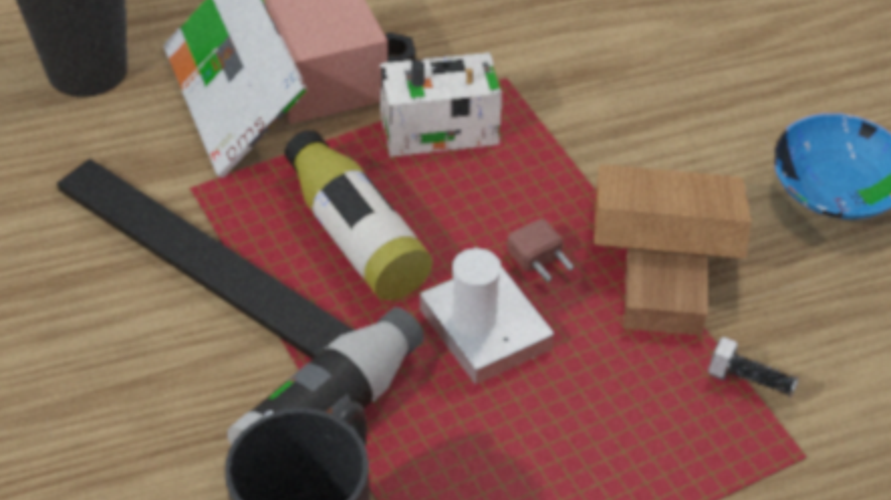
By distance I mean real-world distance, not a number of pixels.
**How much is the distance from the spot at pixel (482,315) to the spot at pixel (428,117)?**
About 19.0 centimeters

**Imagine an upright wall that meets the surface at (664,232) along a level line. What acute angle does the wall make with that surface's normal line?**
About 65 deg

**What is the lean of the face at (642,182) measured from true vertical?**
About 65 deg

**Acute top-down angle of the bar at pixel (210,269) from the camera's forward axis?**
About 52 deg

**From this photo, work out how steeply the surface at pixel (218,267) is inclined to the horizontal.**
About 0 deg

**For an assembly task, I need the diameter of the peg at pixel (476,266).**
About 3.0 centimeters

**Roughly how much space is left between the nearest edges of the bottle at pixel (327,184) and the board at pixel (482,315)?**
About 1.5 centimeters

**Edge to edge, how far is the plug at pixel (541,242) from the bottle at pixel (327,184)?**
About 5.9 centimeters

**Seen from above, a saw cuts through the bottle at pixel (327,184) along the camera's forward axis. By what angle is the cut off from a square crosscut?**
About 59 deg

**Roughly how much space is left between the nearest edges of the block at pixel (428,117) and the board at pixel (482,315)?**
About 12.7 centimeters

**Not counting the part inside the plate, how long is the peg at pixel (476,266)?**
About 5.3 centimeters

